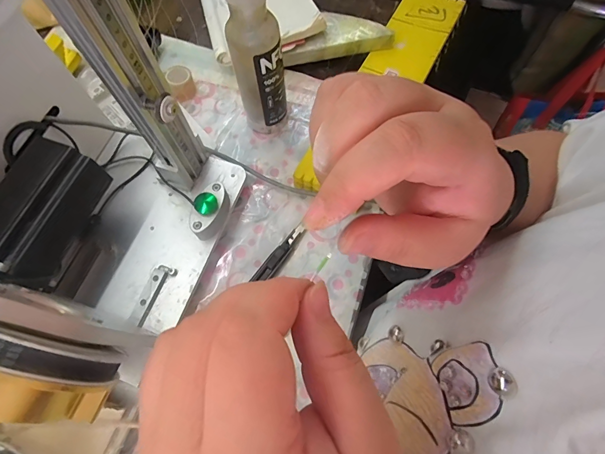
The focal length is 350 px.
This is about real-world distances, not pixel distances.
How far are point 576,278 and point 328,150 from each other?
0.146m

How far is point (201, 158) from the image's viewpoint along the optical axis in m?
0.388

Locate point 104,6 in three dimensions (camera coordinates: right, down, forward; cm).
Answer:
(-12.0, -13.4, 21.1)

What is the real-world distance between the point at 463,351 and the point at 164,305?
26.6 cm

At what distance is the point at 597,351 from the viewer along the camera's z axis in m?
0.151

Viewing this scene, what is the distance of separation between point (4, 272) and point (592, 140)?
42.6 centimetres

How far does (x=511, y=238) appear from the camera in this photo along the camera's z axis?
0.228m

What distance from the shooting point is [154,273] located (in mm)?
345

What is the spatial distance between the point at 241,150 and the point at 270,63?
0.391 feet

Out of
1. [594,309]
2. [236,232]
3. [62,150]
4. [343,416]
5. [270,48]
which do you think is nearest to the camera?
[343,416]

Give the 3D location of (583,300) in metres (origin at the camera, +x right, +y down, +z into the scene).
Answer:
(0.133, 0.035, 0.164)

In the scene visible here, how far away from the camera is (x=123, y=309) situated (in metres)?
0.334

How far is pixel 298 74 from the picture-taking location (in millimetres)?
463

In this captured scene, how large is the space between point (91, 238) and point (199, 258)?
11.6 centimetres

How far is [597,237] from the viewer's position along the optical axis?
182 millimetres

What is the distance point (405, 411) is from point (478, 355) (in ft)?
0.200

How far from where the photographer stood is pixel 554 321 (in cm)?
16.8

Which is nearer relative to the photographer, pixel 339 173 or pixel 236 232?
pixel 339 173

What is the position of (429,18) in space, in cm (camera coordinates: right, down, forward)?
(18.4, -30.3, 50.4)

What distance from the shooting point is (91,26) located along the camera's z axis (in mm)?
208

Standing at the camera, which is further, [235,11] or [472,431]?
[235,11]

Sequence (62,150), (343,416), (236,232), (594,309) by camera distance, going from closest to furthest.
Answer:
(343,416) → (594,309) → (62,150) → (236,232)
